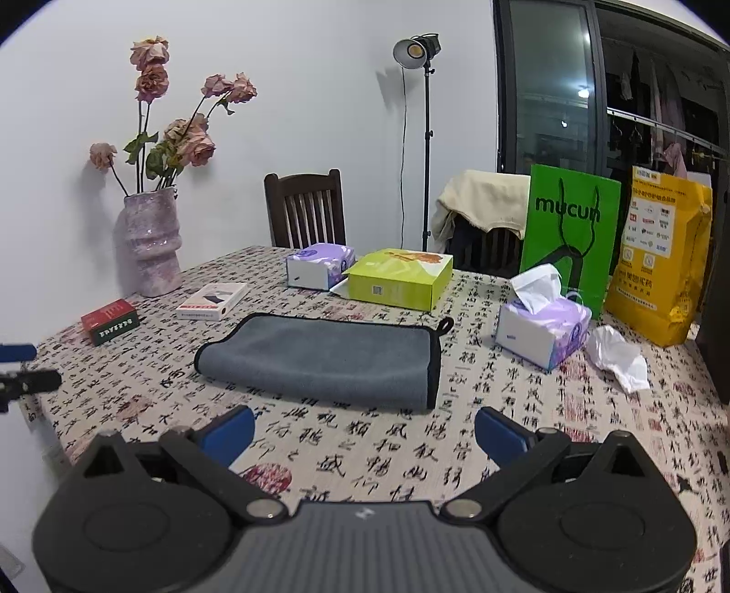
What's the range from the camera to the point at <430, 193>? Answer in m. 1.797 meters
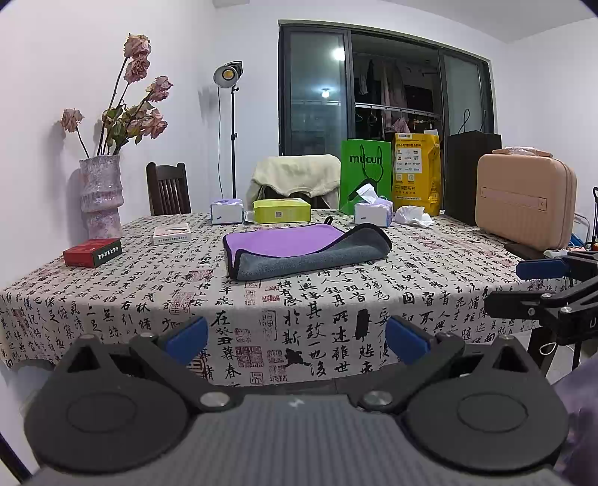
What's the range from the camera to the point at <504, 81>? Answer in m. 2.142 meters
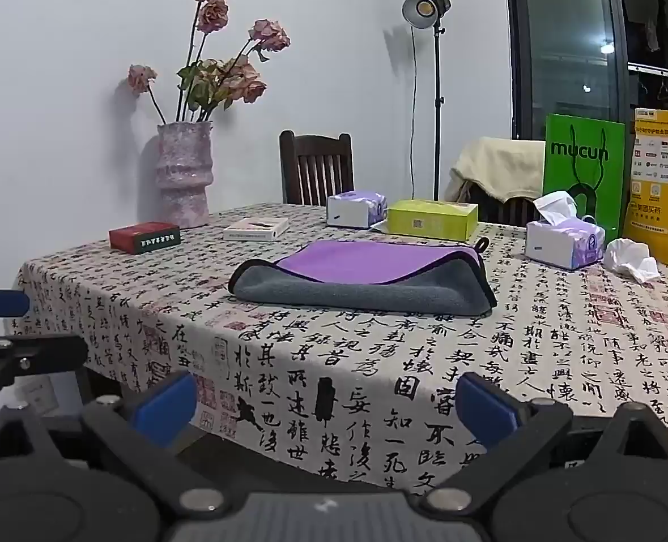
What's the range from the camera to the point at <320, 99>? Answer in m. 1.512 meters
